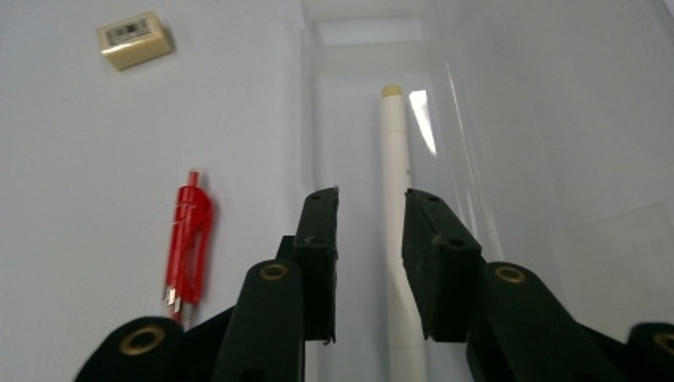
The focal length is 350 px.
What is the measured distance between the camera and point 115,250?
0.155 m

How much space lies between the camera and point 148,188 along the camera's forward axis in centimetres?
16.6

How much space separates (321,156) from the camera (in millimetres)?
170

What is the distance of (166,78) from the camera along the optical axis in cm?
19.2

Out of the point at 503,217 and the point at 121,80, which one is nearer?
the point at 503,217

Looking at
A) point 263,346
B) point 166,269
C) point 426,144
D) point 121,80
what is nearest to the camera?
point 263,346

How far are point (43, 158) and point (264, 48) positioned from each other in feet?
0.420

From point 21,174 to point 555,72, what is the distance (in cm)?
28.2

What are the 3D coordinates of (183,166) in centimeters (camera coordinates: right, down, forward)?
(-7.6, -1.2, 17.1)

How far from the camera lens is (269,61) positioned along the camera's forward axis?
0.195 meters

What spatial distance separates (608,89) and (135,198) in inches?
9.73

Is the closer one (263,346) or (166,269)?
(263,346)

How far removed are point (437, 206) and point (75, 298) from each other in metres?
0.156

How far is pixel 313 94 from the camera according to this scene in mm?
185

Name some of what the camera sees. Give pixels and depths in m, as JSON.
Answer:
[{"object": "red plastic pen", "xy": [189, 239], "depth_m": 0.147}, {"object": "long white pencil-like stick", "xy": [395, 159], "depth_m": 0.154}]

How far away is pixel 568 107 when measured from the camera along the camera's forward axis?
17.8cm

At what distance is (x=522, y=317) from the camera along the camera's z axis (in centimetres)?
5.7

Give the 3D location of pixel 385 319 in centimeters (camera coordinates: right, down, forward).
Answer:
(2.0, 5.2, 14.1)
